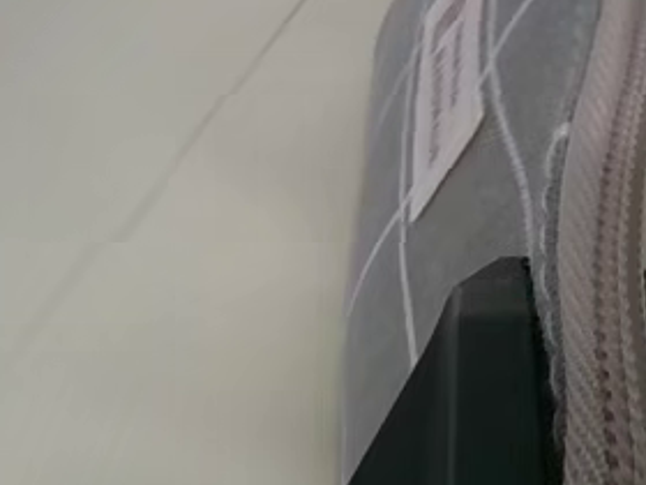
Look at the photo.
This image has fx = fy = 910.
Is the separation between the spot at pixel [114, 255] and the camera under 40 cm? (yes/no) yes
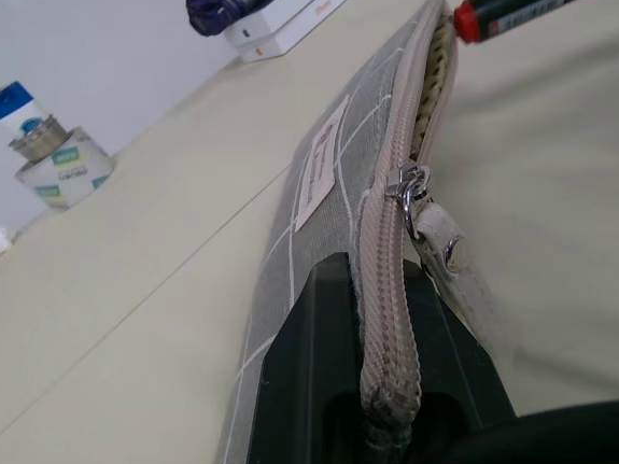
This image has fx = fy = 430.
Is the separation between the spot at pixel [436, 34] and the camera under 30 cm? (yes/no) yes
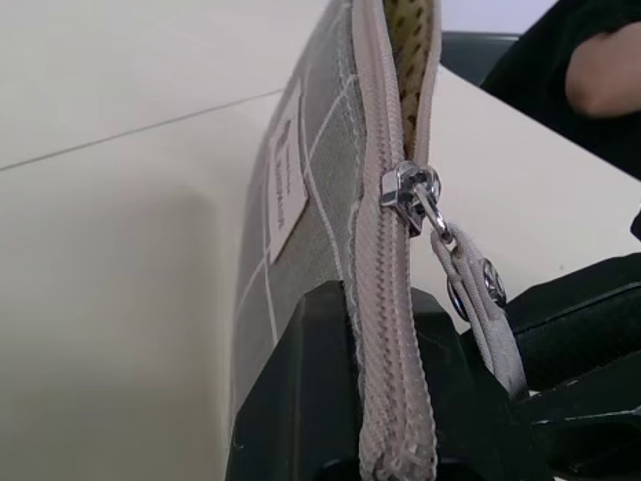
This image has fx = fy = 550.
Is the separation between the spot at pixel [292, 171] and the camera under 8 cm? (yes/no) no
